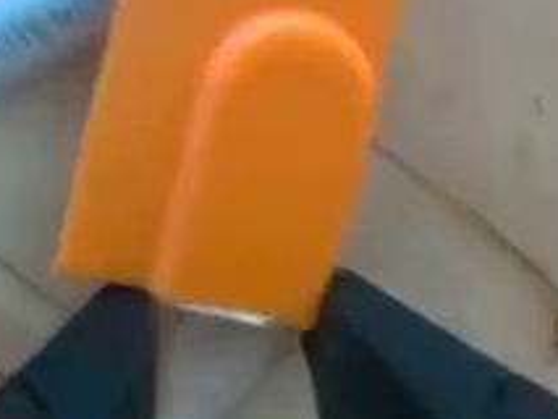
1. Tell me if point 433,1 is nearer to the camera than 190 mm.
Yes
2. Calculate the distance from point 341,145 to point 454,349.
23 mm
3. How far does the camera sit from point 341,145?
80 mm
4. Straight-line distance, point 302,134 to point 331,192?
6 mm
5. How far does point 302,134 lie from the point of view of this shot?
79 mm
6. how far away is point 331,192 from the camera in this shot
81 mm
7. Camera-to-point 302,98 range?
78 mm
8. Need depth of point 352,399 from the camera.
92 mm
